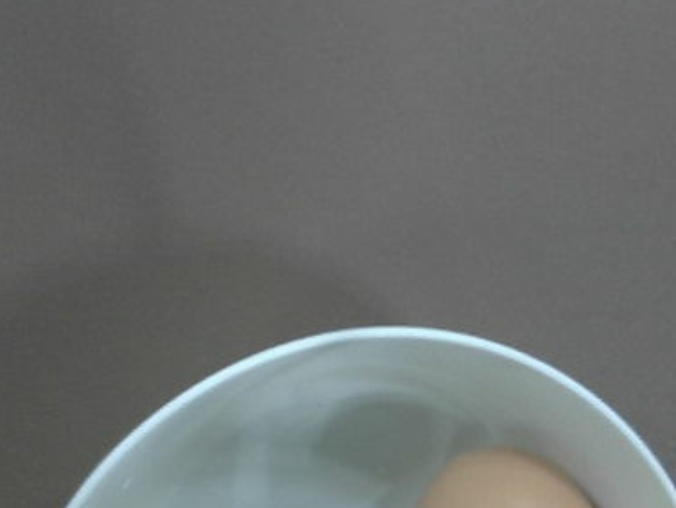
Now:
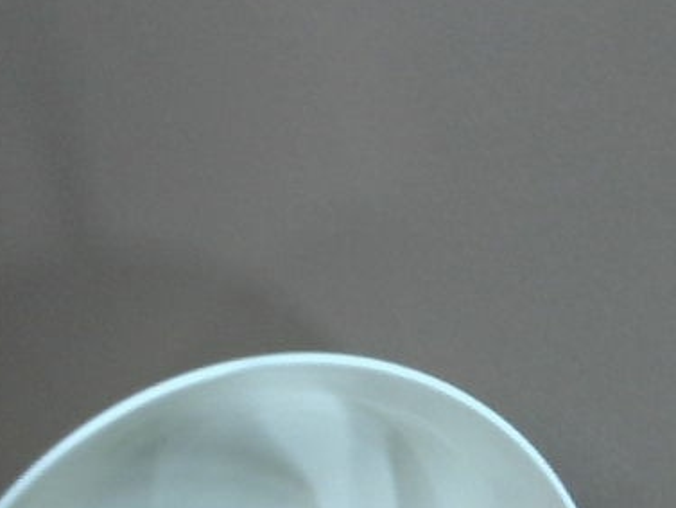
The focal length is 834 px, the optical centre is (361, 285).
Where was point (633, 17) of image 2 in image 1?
out of view
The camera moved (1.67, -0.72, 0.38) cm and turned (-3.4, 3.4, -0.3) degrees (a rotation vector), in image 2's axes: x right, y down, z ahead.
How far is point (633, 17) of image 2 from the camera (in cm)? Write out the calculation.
In image 1: out of view, so can't triangulate
Depth ≈ 20.2 cm
